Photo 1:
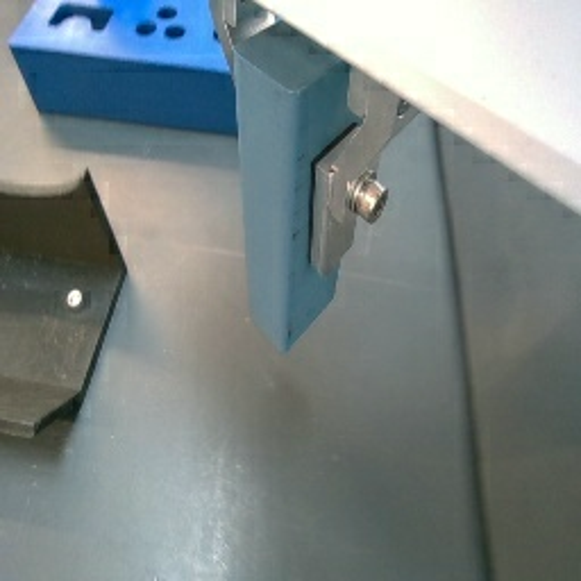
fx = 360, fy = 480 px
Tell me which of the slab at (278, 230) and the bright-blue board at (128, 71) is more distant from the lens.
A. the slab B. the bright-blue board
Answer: B
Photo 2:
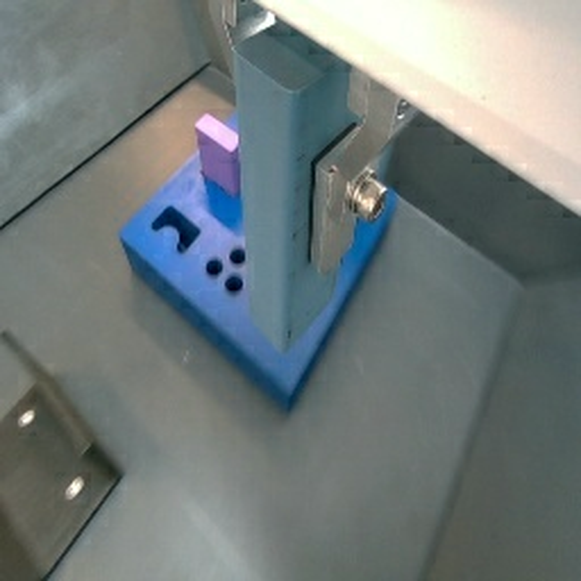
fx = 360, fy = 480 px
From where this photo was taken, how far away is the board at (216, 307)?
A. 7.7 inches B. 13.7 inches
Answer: B
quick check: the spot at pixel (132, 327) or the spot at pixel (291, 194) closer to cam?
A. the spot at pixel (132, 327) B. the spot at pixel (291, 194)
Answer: B
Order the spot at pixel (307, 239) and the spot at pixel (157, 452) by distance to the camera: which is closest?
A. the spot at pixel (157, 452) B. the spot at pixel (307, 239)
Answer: B
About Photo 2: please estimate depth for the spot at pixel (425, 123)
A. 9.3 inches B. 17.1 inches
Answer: B
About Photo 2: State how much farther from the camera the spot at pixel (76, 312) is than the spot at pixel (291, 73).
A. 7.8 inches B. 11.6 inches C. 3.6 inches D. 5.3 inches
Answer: B
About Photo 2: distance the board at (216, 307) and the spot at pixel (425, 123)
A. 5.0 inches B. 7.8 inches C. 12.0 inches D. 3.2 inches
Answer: C
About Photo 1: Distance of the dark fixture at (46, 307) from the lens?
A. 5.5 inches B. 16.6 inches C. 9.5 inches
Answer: C
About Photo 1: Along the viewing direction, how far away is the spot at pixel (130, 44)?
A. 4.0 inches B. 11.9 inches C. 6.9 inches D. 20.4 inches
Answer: B
